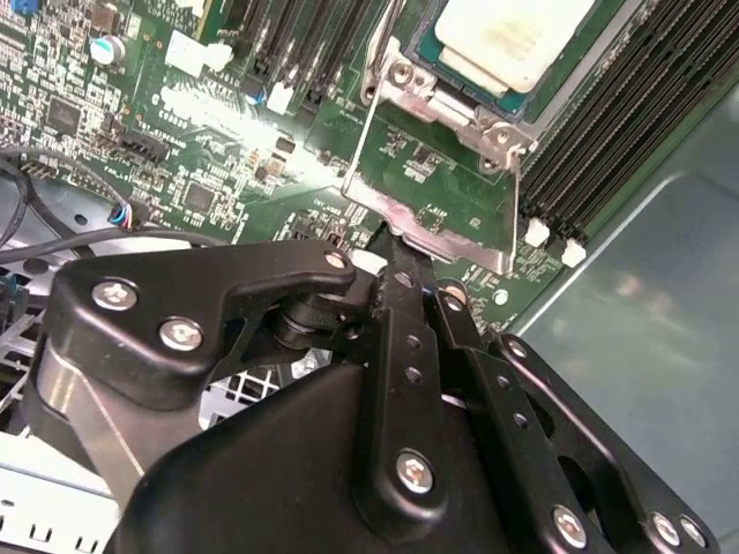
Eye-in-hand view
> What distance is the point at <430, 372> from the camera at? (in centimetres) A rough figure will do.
9
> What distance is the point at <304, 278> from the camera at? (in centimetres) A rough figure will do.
10
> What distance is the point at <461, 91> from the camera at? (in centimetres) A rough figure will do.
17
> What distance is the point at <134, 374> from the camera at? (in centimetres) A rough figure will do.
6
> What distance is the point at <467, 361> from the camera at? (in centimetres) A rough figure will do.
10
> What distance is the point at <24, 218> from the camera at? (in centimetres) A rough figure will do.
20
